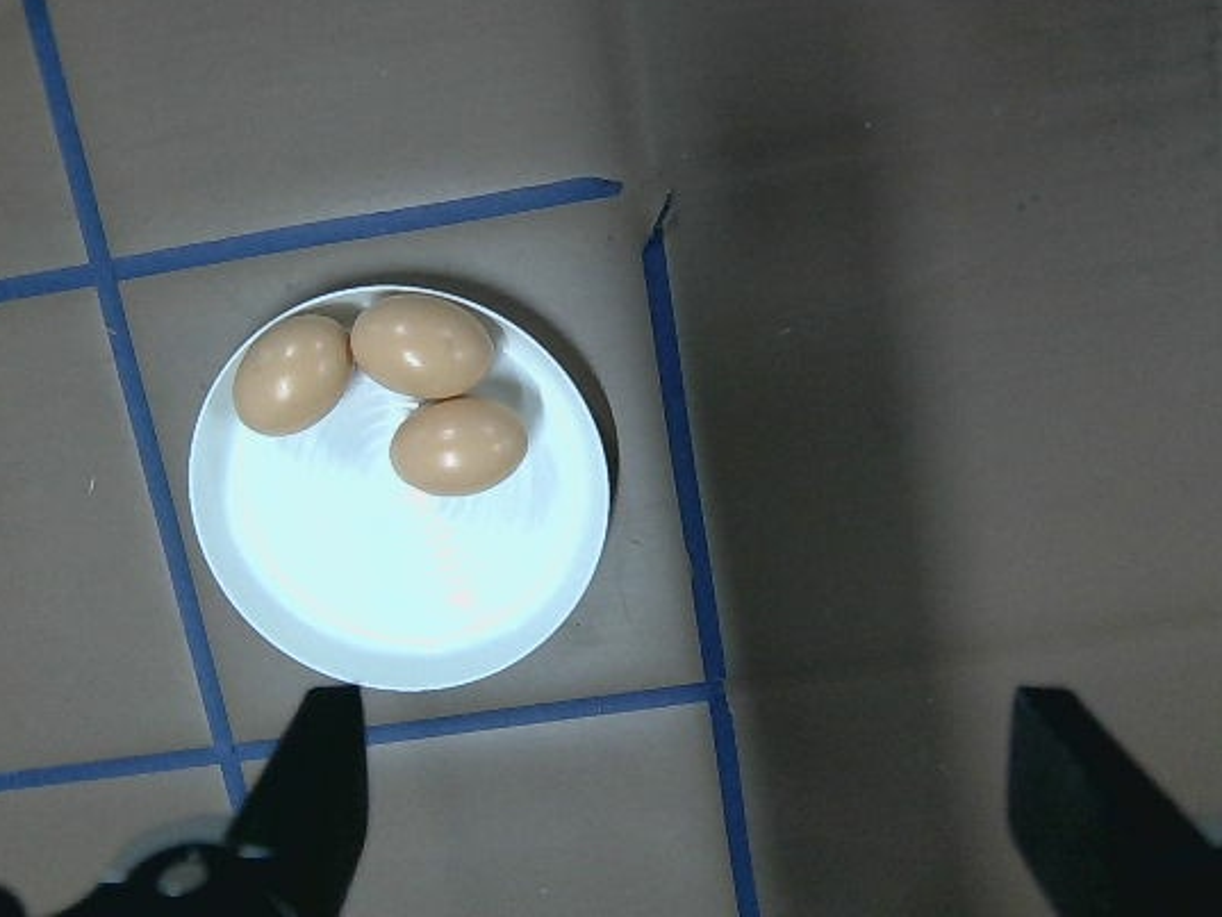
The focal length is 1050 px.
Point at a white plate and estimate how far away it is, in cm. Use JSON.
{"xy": [392, 585], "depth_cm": 47.9}
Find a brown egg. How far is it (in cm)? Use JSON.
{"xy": [294, 369], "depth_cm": 42.7}
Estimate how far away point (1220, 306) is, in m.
0.44
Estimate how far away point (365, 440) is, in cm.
46.5
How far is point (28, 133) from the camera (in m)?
0.45
